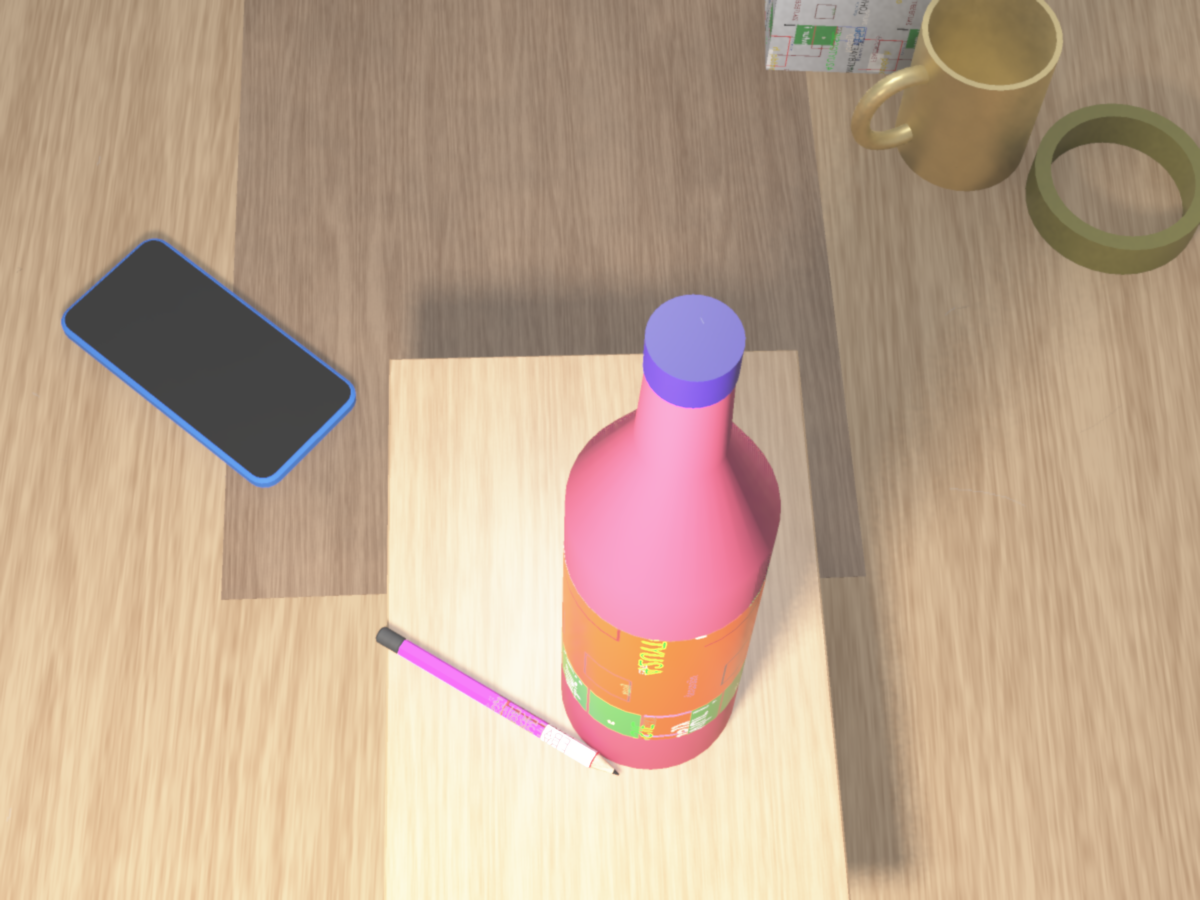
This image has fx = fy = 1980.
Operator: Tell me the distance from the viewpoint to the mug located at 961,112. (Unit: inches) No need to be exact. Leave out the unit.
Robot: 39
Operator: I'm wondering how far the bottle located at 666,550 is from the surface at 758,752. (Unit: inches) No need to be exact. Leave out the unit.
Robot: 8
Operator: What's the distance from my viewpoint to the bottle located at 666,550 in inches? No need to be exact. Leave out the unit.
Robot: 26
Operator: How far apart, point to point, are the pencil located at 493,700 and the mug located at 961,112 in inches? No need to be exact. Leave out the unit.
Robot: 15
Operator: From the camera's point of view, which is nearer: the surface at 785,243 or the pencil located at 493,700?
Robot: pencil located at 493,700
